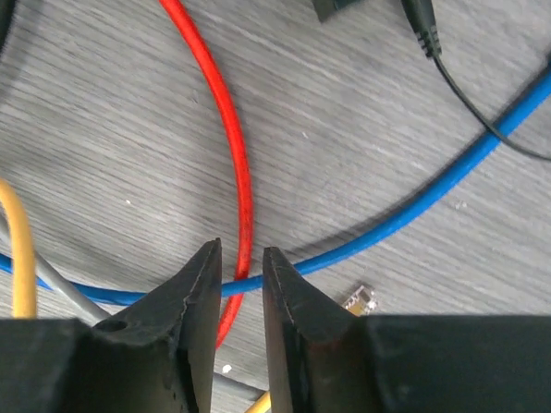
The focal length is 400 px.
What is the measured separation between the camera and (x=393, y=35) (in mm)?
149

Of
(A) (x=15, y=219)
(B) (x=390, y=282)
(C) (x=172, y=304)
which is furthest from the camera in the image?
(B) (x=390, y=282)

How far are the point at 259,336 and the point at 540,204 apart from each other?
13.6 cm

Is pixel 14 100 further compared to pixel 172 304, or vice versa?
pixel 14 100

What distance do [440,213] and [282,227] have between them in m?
0.07

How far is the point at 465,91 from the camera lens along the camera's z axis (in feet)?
0.52

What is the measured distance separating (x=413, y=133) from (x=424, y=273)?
0.209ft

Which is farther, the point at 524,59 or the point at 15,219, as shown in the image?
the point at 524,59

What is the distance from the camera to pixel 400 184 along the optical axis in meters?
0.17

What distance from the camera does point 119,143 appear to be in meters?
0.16

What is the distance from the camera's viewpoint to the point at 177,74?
14.9 cm

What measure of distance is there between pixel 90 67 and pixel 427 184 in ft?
0.46

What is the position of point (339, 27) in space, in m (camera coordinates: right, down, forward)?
(0.023, -0.065, 0.147)

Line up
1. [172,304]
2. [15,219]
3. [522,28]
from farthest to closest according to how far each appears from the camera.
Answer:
1. [522,28]
2. [15,219]
3. [172,304]

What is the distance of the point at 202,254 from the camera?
13.0 cm

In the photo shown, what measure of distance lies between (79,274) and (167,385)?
12.5cm

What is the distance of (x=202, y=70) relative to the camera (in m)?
0.14

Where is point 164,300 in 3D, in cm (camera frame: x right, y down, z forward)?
(-2.5, 2.1, 8.9)

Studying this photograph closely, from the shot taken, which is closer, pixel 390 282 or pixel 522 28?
pixel 522 28

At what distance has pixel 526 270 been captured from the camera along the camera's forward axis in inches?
7.34

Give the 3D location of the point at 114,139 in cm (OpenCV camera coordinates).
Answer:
(-6.5, -2.7, 15.5)

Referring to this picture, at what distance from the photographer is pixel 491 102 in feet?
0.52

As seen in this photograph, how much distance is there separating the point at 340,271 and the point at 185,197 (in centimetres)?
7.6
